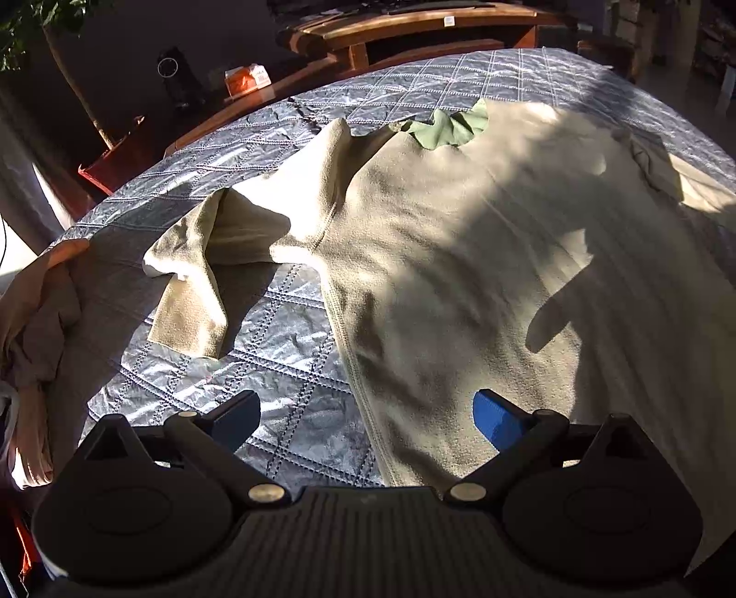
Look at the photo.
From the viewpoint of this photo, the shirt seen at 460,276 is 8.7 inches away.
Relative to the camera, the bench seen at 285,368 sits at a depth of 8.4 inches.
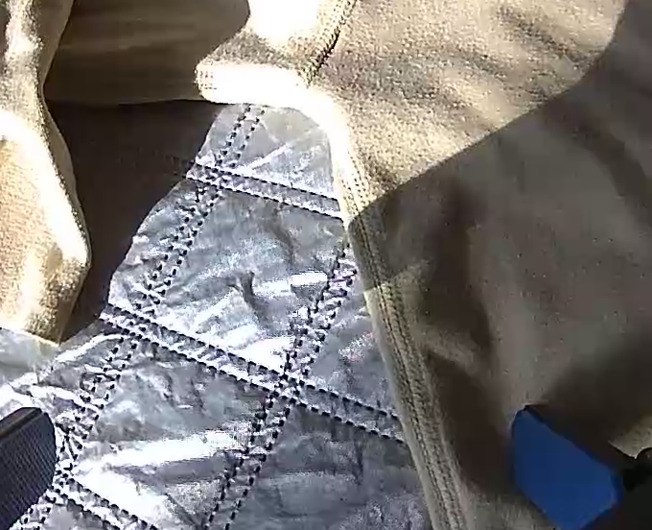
From the viewpoint of this photo, the beige fleece sweater seen at 620,54 is 7.3 inches away.
Relative to the camera, the grey quilted cover seen at 189,361 sits at a depth of 7.5 inches.
